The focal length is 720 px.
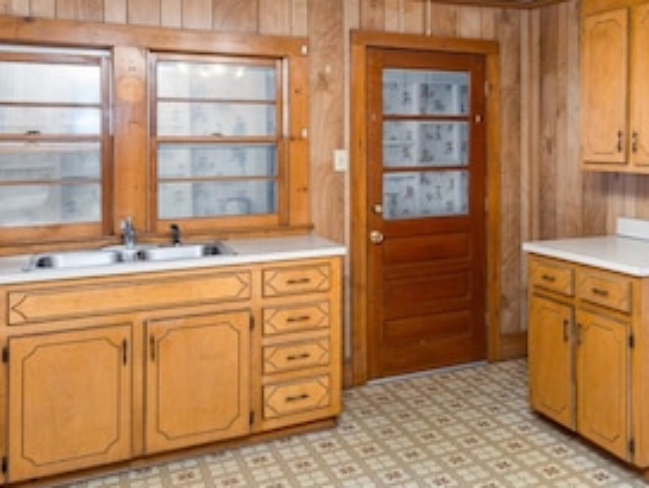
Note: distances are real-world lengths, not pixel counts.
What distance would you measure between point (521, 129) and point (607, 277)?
1.82 metres

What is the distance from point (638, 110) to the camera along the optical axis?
3252mm

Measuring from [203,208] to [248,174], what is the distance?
0.30 meters

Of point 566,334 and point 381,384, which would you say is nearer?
point 566,334

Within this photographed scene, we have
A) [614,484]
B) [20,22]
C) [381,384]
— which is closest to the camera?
[614,484]

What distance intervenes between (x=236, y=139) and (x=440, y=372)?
1894mm

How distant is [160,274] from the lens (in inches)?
139

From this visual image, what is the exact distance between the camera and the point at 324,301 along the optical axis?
380cm

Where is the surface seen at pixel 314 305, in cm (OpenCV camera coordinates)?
(-2, 29, 379)

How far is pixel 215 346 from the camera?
3.64 meters

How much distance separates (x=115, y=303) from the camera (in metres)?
3.48

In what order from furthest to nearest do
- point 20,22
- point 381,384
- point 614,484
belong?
point 381,384
point 20,22
point 614,484

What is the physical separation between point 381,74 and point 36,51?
1.78 metres

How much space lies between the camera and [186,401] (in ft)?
11.9

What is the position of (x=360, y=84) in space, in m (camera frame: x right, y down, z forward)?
(0.22, -0.95, 4.31)

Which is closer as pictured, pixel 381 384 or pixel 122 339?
pixel 122 339

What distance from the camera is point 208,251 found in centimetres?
404

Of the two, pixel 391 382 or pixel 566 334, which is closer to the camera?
pixel 566 334

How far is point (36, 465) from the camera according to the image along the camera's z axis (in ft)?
11.3

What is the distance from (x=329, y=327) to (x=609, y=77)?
191cm

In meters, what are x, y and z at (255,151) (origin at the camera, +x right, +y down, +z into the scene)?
(-0.37, -0.54, 4.33)

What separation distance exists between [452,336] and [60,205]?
7.68 feet

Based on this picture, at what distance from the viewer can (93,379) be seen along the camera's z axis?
3.49 m
